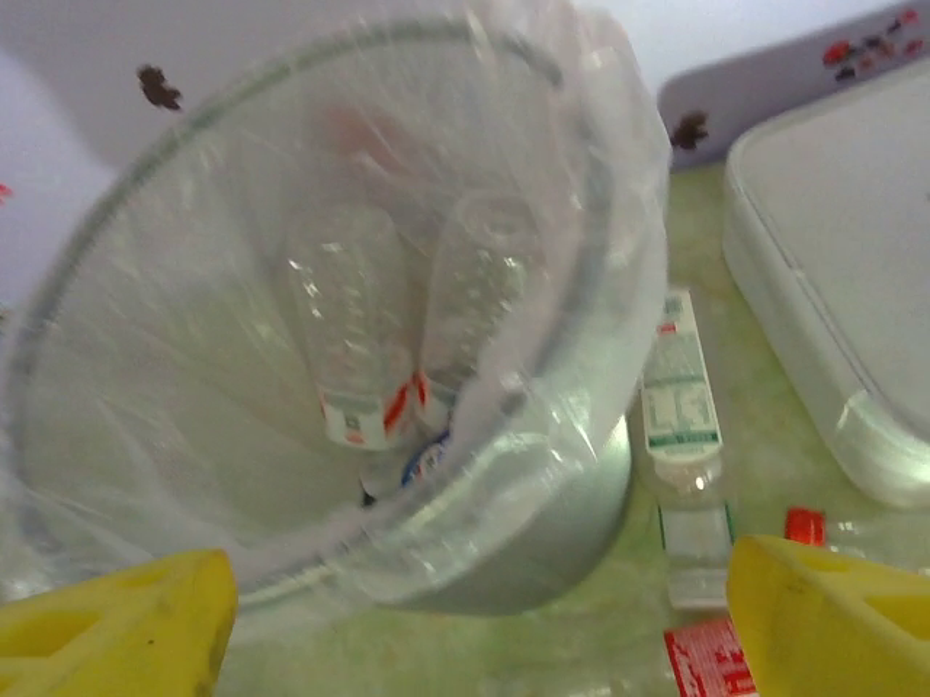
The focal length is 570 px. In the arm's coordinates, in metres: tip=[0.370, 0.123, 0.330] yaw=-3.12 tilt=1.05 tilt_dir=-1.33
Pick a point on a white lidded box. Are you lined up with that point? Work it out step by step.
White lidded box: pixel (843, 262)
Going straight down, the gripper lands at: (668, 671)
Offset right in the picture ≈ 0.148 m
Offset up in the picture ≈ 0.198 m
Picture right, in the arm's axes = (cos(yaw), sin(yaw)) = (cos(-3.12), sin(-3.12)) = (-1.000, -0.022)
Picture up, in the arm's axes = (-sin(yaw), cos(yaw)) = (0.022, -1.000)
Move = offset right * picture right + offset up * picture up = 0.148 * (-1.000, -0.022) + 0.198 * (0.022, -1.000) = (-0.144, -0.201) m
Target = tip + move = (0.370, 0.123) + (-0.144, -0.201) = (0.226, -0.078) m
Distance to move = sqrt((-0.144)^2 + (-0.201)^2) = 0.247 m
Lined up (within 0.02 m)? 0.247 >= 0.02, so no
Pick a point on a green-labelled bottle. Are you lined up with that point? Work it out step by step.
Green-labelled bottle: pixel (682, 408)
Going straight down, the gripper lands at: (668, 671)
Offset right in the picture ≈ 0.042 m
Offset up in the picture ≈ 0.138 m
Picture right, in the arm's axes = (cos(yaw), sin(yaw)) = (cos(-3.12), sin(-3.12)) = (-1.000, -0.022)
Picture up, in the arm's axes = (-sin(yaw), cos(yaw)) = (0.022, -1.000)
Move = offset right * picture right + offset up * picture up = 0.042 * (-1.000, -0.022) + 0.138 * (0.022, -1.000) = (-0.039, -0.139) m
Target = tip + move = (0.370, 0.123) + (-0.039, -0.139) = (0.331, -0.016) m
Distance to move = sqrt((-0.039)^2 + (-0.139)^2) = 0.144 m
Lined up (within 0.02 m)? 0.144 >= 0.02, so no
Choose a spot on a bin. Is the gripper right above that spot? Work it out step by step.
Bin: pixel (176, 291)
Going straight down, the gripper lands at: (668, 671)
Offset right in the picture ≈ -0.200 m
Offset up in the picture ≈ 0.177 m
Picture right, in the arm's axes = (cos(yaw), sin(yaw)) = (cos(-3.12), sin(-3.12)) = (-1.000, -0.022)
Picture up, in the arm's axes = (-sin(yaw), cos(yaw)) = (0.022, -1.000)
Move = offset right * picture right + offset up * picture up = -0.200 * (-1.000, -0.022) + 0.177 * (0.022, -1.000) = (0.204, -0.173) m
Target = tip + move = (0.370, 0.123) + (0.204, -0.173) = (0.574, -0.050) m
Distance to move = sqrt(0.204^2 + (-0.173)^2) = 0.267 m
Lined up (within 0.02 m)? 0.267 >= 0.02, so no
